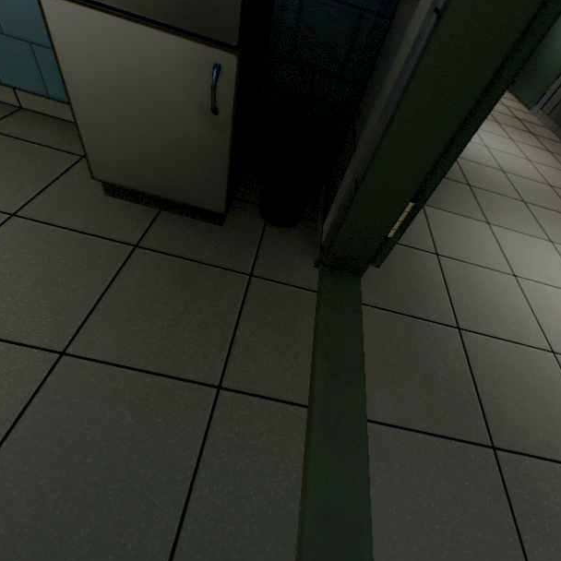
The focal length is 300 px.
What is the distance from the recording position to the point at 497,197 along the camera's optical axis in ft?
7.70

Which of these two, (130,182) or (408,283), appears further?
(408,283)

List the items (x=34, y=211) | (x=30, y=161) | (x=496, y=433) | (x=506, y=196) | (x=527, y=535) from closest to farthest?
(x=527, y=535)
(x=496, y=433)
(x=34, y=211)
(x=30, y=161)
(x=506, y=196)

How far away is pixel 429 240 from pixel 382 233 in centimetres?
75

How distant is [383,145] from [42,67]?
5.89 feet

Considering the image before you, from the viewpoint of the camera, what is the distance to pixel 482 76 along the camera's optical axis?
769 millimetres

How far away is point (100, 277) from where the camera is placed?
1.14 metres

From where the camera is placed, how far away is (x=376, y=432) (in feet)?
3.28

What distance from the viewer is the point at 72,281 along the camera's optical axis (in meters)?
1.11

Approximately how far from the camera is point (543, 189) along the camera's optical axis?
267 centimetres

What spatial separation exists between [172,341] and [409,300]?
1077 millimetres

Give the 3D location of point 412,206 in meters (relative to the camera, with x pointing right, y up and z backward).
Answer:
(0.54, 0.30, -1.18)

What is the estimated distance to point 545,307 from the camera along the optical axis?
161 centimetres

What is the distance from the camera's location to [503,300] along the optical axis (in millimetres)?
1570

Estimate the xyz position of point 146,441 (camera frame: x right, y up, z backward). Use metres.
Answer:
(-0.38, -0.46, -0.85)

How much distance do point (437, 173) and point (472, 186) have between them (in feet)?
5.52

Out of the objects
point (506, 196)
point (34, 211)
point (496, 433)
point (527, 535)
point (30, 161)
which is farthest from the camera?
point (506, 196)

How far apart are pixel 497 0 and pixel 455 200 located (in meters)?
1.70

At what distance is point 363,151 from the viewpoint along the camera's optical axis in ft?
3.40

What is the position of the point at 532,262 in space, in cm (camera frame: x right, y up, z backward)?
(162, 12, -187)

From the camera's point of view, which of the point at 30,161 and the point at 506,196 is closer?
the point at 30,161

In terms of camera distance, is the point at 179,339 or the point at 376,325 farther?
the point at 376,325

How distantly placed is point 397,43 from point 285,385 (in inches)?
48.8
